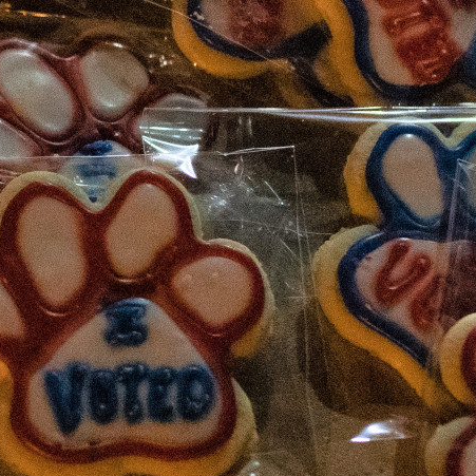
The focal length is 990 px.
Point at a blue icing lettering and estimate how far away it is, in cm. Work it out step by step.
Location: (127, 394)
Endpoints: (46, 394), (215, 392)
Apparent size = sqrt((215 - 46)^2 + (394 - 392)^2) = 169 px
True size: about 3.8 cm
Distance from the camera = focal length * true size / apparent size = 990 * 3.8 / 169 = 22.3 cm
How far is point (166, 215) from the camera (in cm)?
23.1
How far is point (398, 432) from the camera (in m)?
0.249
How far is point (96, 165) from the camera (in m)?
0.244
